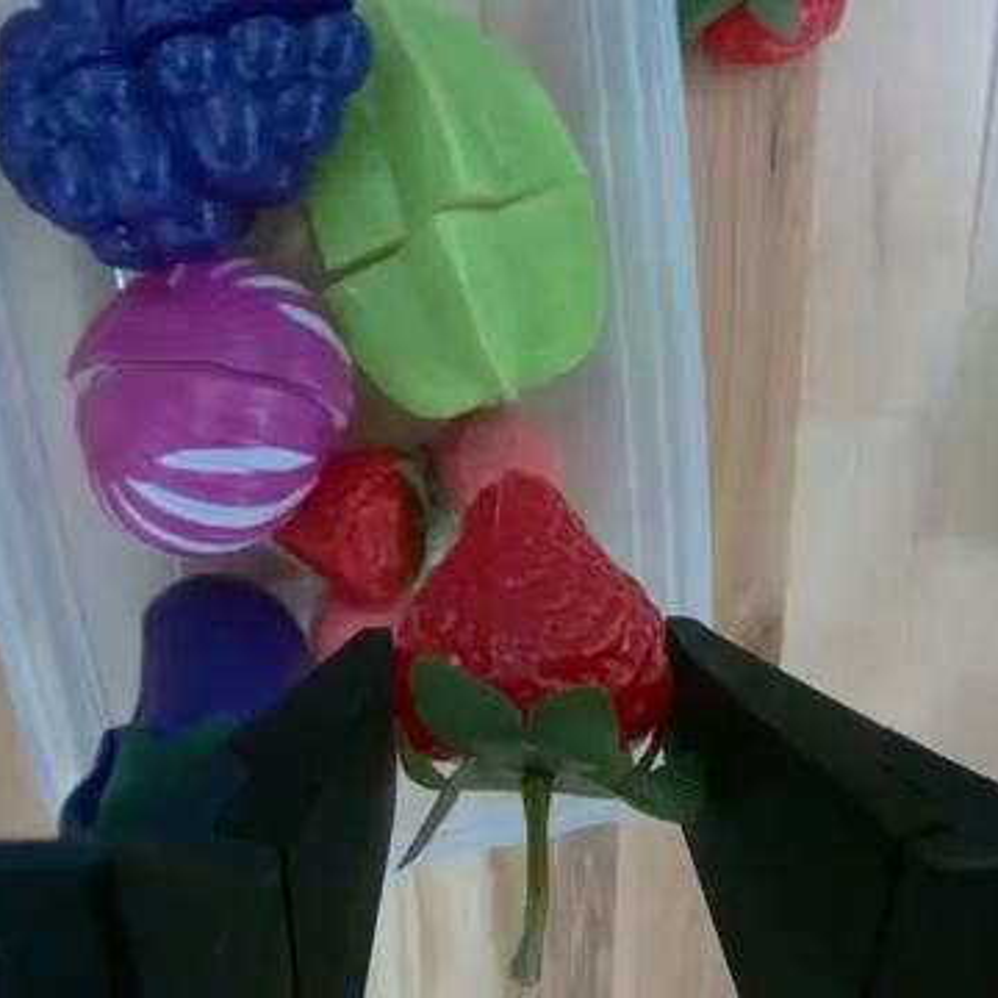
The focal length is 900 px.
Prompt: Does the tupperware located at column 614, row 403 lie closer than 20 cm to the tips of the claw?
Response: Yes.

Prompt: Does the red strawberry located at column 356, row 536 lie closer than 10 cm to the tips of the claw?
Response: Yes.

